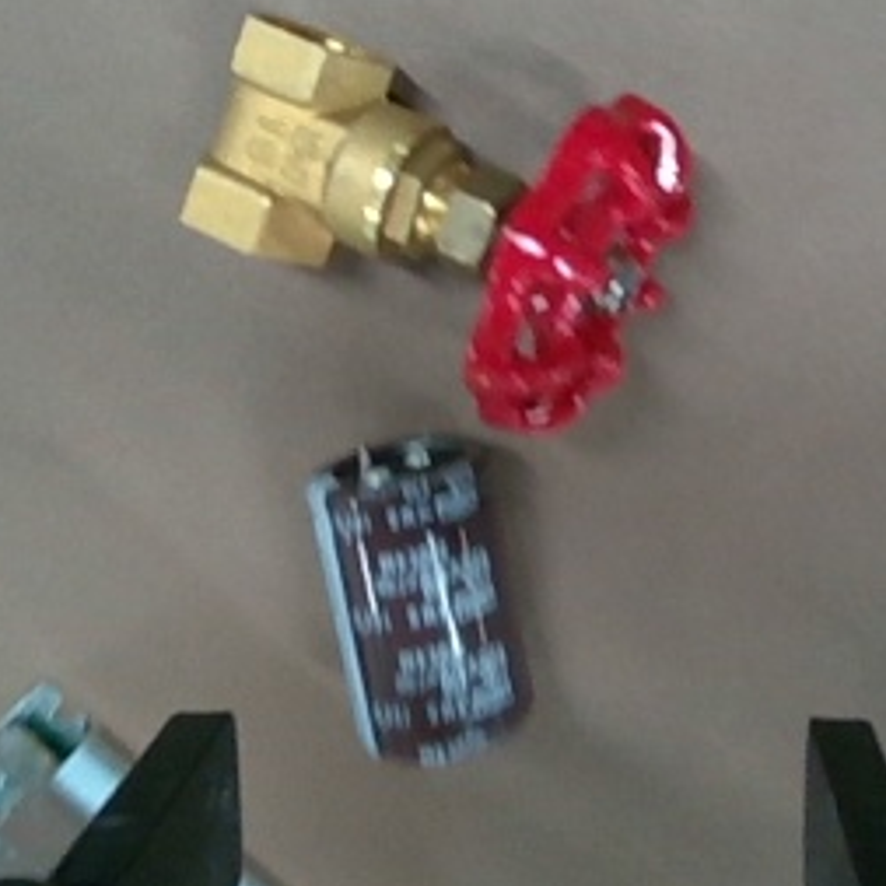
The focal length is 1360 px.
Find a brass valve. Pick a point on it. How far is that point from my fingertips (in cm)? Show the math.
Where the fingertips would meet: pixel (517, 822), depth ≈ 16.4 cm
Brass valve: pixel (316, 162), depth ≈ 20.3 cm
Ahead = object depth - fingertip depth = 20.3 - 16.4 = 3.9 cm
Right of the fingertips ≈ -3.2 cm
Down from the fingertips ≈ -8.4 cm
Straight-line distance = √(ahead² + right² + down²) = √(3.9² + (-3.2)² + (-8.4)²) = 9.8 cm
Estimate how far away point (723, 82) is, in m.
0.220
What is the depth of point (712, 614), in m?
0.238
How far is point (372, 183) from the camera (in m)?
0.202
